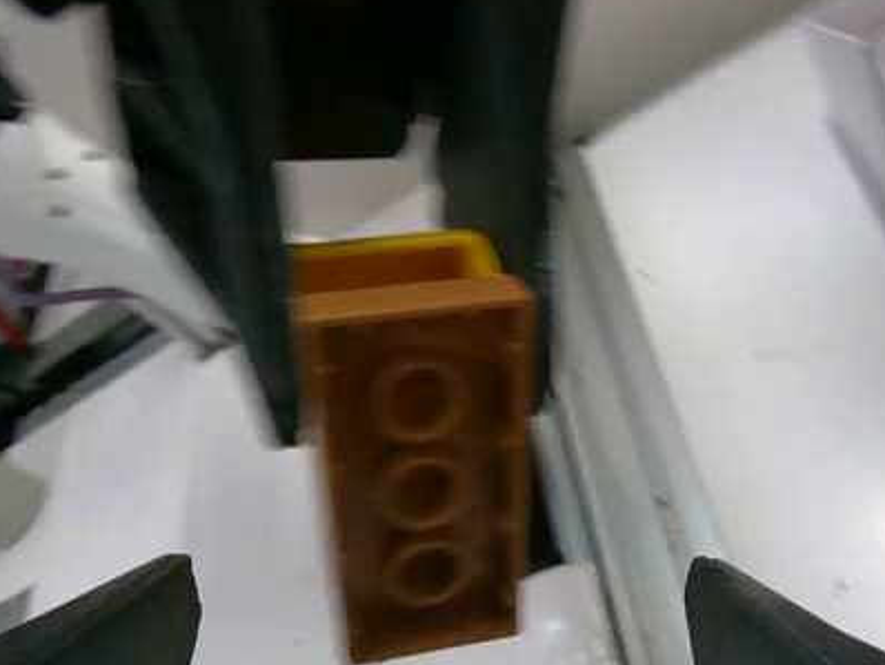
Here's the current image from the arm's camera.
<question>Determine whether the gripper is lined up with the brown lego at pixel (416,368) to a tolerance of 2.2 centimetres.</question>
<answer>nope</answer>
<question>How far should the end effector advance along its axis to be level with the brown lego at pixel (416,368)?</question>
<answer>6 millimetres</answer>
